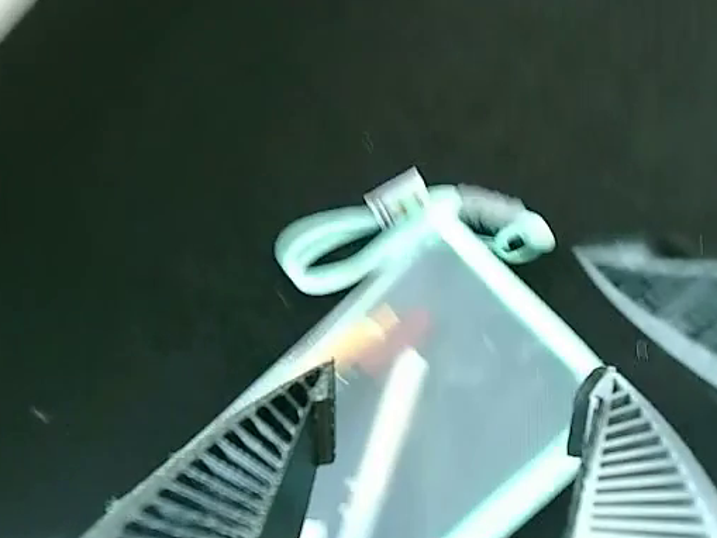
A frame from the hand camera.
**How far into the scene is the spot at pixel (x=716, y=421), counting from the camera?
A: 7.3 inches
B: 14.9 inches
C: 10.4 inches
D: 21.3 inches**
C

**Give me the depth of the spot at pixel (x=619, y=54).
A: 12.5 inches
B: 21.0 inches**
A

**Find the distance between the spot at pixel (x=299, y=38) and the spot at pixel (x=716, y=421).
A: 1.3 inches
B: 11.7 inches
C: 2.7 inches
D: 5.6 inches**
B

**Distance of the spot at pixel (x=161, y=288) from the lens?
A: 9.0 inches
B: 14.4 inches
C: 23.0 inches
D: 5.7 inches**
B

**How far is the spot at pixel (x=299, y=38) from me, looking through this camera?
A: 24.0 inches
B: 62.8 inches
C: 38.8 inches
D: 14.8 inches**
D

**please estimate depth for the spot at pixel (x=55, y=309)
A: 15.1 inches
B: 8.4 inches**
A

